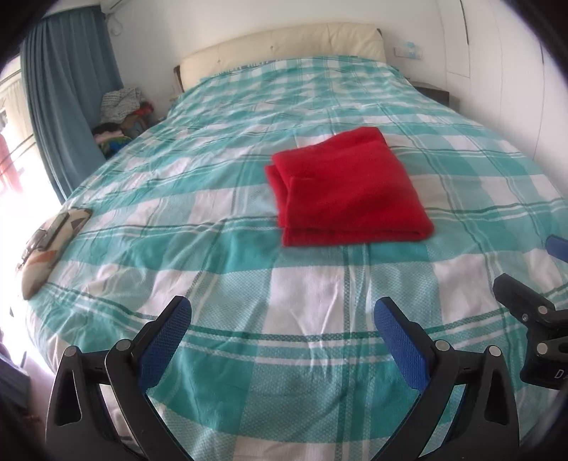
Of the spot at (443, 167) and the spot at (451, 261), which lies nearer to the camera?
Answer:
the spot at (451, 261)
In terms of distance from the camera, by what margin does the spot at (452, 121) exceed the spot at (97, 251) (millimetres)?
Answer:
93 mm
In this image, which is closer: the spot at (204, 339) or the spot at (141, 336)?
Answer:
the spot at (141, 336)
Find the depth of the spot at (414, 199). I need it in millimetres.
Answer:
237 mm
